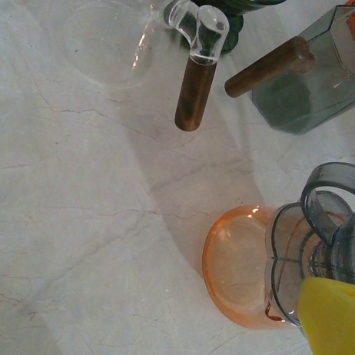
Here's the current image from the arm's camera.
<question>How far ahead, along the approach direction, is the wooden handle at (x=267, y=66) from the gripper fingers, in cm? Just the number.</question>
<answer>19.6</answer>
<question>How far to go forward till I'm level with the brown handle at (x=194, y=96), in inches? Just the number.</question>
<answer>6.2</answer>
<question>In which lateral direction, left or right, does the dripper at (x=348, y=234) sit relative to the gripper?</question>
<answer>right</answer>
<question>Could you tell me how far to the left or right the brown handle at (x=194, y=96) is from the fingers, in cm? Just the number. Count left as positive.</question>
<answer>-3.7</answer>
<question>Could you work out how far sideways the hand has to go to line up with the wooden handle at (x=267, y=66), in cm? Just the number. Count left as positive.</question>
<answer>-10.2</answer>
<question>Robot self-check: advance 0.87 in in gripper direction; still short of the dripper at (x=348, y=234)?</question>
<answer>Yep</answer>
